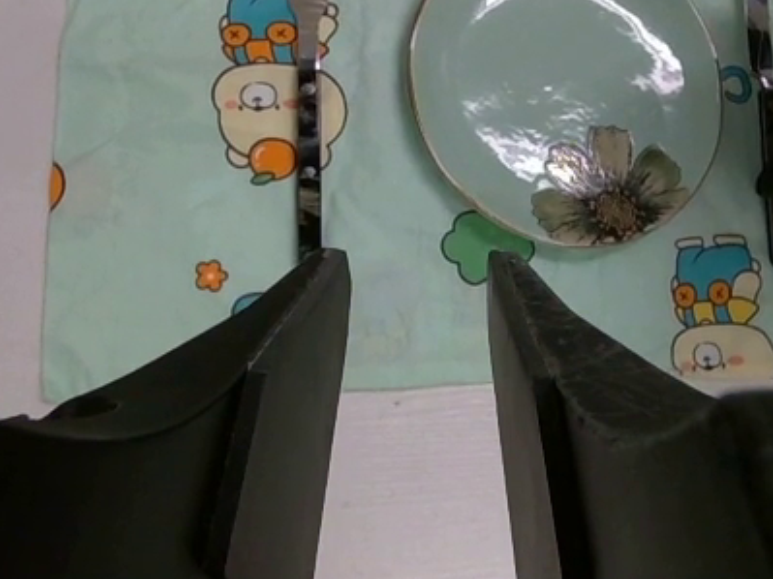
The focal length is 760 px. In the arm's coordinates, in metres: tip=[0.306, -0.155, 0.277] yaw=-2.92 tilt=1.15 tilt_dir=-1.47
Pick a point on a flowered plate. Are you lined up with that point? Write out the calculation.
Flowered plate: pixel (568, 91)
Spot straight below the gripper: (307, 332)
Gap right in the image ≈ 0.150 m
Gap up in the image ≈ 0.143 m
Image right, in the arm's axes = (cos(yaw), sin(yaw)) = (cos(-2.92), sin(-2.92)) = (-0.976, -0.220)
Image up, in the arm's axes = (-sin(yaw), cos(yaw)) = (0.220, -0.976)
Move = gap right * image right + gap up * image up = 0.150 * (-0.976, -0.220) + 0.143 * (0.220, -0.976) = (-0.115, -0.173) m
Target = tip + move = (0.306, -0.155) + (-0.115, -0.173) = (0.191, -0.328) m
Distance to move = sqrt((-0.115)^2 + (-0.173)^2) = 0.208 m
Lined up (within 0.02 m)? 0.208 >= 0.02, so no
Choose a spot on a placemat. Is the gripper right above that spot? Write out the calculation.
Placemat: pixel (173, 188)
Spot straight below the gripper: (307, 332)
Gap right in the image ≈ -0.072 m
Gap up in the image ≈ 0.074 m
Image right, in the arm's axes = (cos(yaw), sin(yaw)) = (cos(-2.92), sin(-2.92)) = (-0.976, -0.220)
Image up, in the arm's axes = (-sin(yaw), cos(yaw)) = (0.220, -0.976)
Move = gap right * image right + gap up * image up = -0.072 * (-0.976, -0.220) + 0.074 * (0.220, -0.976) = (0.087, -0.056) m
Target = tip + move = (0.306, -0.155) + (0.087, -0.056) = (0.393, -0.211) m
Distance to move = sqrt(0.087^2 + (-0.056)^2) = 0.103 m
Lined up (within 0.02 m)? 0.103 >= 0.02, so no
